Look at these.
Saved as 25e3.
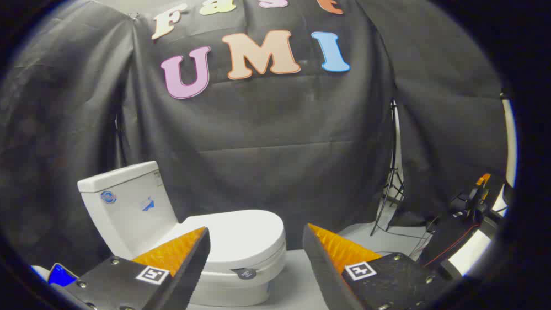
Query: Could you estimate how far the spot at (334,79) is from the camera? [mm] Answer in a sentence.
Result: Its depth is about 830 mm.
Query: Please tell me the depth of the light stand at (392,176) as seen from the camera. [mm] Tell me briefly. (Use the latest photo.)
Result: 979 mm.
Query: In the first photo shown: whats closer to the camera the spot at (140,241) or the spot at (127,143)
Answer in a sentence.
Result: The spot at (140,241) is in front.
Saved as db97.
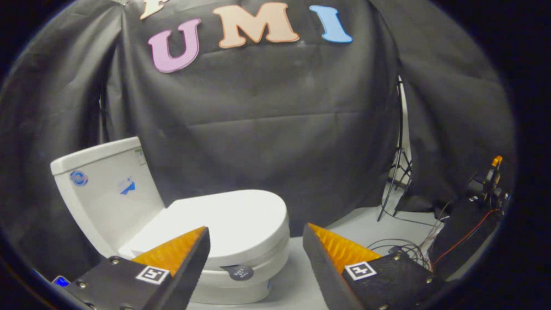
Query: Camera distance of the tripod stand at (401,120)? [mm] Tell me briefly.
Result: About 853 mm.
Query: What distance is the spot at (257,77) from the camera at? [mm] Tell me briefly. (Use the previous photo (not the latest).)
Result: Estimated at 818 mm.
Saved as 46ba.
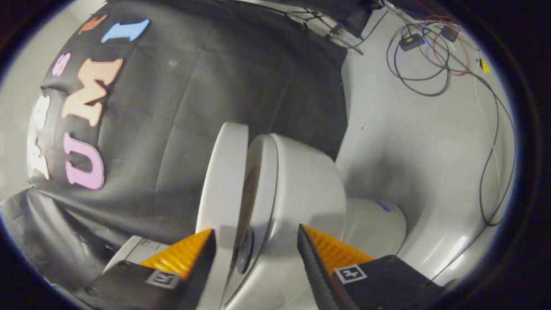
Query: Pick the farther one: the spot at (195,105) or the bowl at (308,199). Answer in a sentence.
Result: The spot at (195,105) is further.
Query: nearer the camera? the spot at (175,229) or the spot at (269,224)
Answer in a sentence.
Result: It's the spot at (269,224).
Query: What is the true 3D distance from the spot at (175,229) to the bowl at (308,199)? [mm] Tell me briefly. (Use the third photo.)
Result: Around 816 mm.
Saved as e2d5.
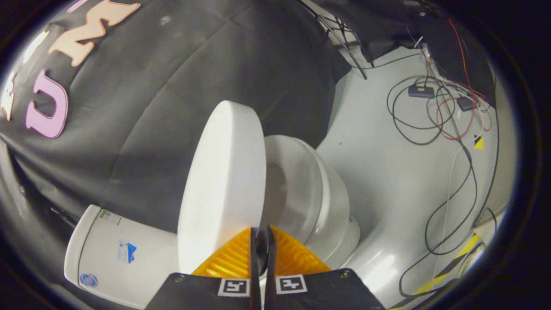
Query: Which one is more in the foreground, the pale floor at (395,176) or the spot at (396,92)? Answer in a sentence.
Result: The nearer one is the pale floor at (395,176).
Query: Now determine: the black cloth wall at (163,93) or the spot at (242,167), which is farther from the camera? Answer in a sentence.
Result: The black cloth wall at (163,93), it's more distant.
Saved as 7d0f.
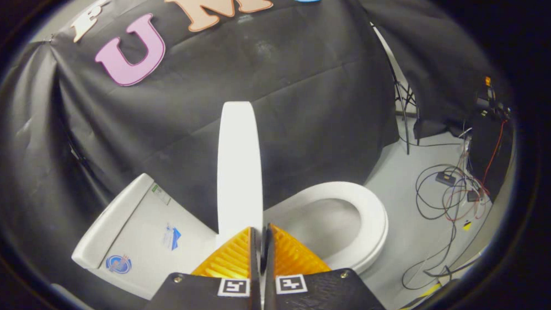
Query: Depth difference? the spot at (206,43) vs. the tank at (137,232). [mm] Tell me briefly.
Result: by 267 mm
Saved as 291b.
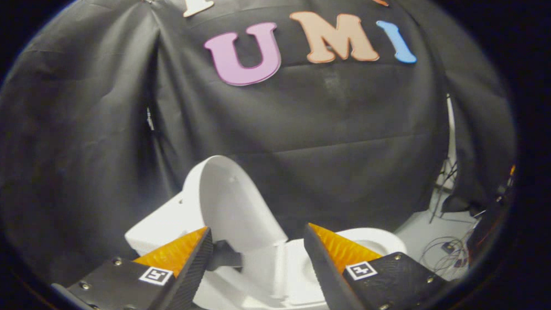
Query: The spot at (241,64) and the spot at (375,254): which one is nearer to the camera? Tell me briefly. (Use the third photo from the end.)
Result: Going with the spot at (375,254).
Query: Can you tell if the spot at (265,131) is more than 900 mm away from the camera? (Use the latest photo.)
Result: nope
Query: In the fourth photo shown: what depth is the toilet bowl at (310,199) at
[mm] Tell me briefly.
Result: Approximately 227 mm.
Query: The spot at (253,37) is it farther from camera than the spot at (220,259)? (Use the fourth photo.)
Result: yep
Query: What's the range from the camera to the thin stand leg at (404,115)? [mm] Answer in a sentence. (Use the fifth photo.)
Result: It's about 911 mm away.
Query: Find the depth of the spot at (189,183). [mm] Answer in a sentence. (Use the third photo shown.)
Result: The spot at (189,183) sits about 668 mm away.
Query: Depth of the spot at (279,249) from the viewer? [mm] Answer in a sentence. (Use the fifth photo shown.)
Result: The spot at (279,249) sits about 100 mm away.
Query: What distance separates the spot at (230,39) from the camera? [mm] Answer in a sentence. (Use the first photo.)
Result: Its depth is about 748 mm.
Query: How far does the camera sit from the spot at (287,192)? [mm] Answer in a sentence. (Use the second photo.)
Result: It's 828 mm away.
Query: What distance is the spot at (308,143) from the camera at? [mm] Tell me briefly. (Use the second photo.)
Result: Estimated at 764 mm.
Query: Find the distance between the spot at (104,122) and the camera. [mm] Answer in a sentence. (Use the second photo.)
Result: It's about 622 mm away.
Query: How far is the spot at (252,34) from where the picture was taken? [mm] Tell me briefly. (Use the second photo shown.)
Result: Roughly 634 mm from the viewpoint.
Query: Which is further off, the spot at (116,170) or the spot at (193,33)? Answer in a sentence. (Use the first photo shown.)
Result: It would be the spot at (193,33).
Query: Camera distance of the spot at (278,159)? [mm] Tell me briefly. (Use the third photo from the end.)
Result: 308 mm, roughly.
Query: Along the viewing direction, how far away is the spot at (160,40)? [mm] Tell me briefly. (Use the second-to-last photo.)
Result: 444 mm or so.
